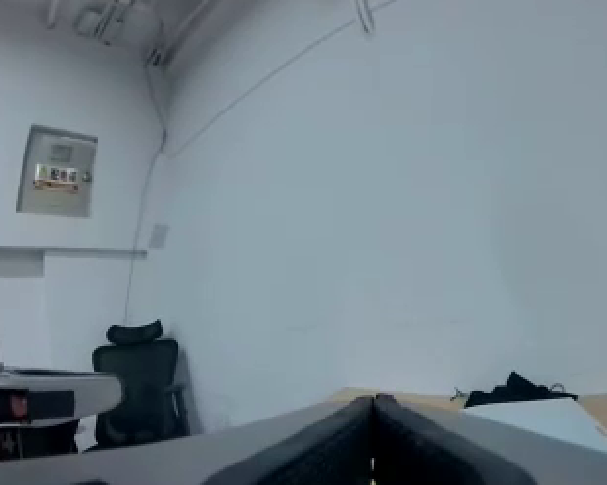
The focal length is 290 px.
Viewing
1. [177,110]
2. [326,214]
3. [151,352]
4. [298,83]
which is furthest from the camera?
[177,110]

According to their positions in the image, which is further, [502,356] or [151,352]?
[151,352]

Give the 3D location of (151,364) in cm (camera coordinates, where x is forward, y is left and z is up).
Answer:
(157.1, 87.0, -66.5)

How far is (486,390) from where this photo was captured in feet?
2.05

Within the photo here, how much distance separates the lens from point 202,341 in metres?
1.60

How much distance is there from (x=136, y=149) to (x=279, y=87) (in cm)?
128.9

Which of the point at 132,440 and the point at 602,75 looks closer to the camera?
the point at 602,75

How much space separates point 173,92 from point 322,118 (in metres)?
1.64

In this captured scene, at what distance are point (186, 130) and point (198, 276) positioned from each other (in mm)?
956

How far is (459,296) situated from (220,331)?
3.860ft

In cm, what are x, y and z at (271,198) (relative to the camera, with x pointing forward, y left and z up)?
(124.8, 13.6, 18.2)

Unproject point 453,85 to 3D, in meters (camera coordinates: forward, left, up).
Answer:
(0.736, -0.418, 0.474)

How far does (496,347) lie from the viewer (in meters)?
0.62

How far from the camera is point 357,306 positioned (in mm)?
926

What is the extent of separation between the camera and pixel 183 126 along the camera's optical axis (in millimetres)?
1933

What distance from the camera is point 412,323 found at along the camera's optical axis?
0.79 metres

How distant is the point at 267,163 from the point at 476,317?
101.7 cm

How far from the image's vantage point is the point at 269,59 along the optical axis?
1.35m

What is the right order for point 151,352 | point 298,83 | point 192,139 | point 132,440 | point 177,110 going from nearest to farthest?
point 298,83 < point 132,440 < point 151,352 < point 192,139 < point 177,110

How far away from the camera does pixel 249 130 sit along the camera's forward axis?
4.593ft

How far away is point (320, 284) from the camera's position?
1038 mm

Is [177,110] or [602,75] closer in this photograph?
[602,75]

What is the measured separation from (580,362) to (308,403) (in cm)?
92.2
